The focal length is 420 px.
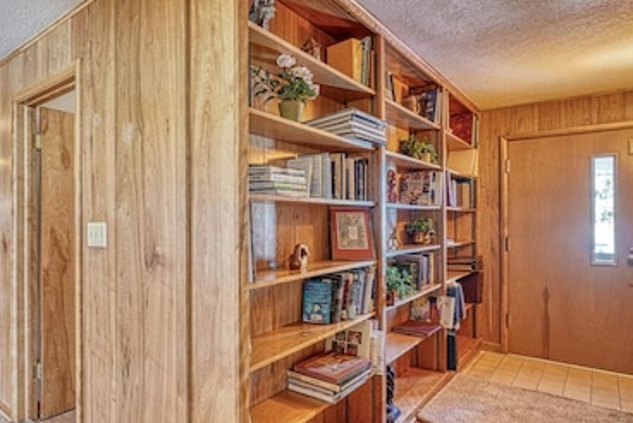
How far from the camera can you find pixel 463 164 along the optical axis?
441 centimetres

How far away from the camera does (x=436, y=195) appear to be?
3.38 m

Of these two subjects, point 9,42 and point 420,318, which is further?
point 420,318

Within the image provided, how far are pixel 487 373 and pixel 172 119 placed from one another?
3.33m

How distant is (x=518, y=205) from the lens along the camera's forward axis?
433 cm

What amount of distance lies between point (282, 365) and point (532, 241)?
3.05m

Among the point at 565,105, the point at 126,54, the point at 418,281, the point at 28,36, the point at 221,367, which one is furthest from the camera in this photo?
the point at 565,105

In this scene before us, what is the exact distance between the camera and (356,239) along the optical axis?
7.61 ft

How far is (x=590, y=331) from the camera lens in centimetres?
404

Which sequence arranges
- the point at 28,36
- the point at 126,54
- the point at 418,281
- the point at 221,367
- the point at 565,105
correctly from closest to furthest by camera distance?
the point at 221,367 < the point at 126,54 < the point at 28,36 < the point at 418,281 < the point at 565,105

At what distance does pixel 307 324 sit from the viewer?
6.80 feet

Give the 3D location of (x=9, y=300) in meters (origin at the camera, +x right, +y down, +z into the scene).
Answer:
(-1.88, 0.54, 2.28)

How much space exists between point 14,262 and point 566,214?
4352 millimetres

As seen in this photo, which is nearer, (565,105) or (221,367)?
(221,367)

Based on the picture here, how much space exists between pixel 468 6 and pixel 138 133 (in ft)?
5.61

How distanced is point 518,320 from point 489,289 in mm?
346

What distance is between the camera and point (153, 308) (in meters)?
1.53

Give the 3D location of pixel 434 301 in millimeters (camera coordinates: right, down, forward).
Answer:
(844, 690, 3459)

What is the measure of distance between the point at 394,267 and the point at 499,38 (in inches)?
59.8

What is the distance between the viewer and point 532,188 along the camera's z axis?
14.0 feet

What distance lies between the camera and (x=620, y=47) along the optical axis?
2955 mm

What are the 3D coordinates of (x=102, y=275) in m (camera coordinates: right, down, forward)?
(-0.95, 0.28, 1.72)

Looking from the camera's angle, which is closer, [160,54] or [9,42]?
[160,54]
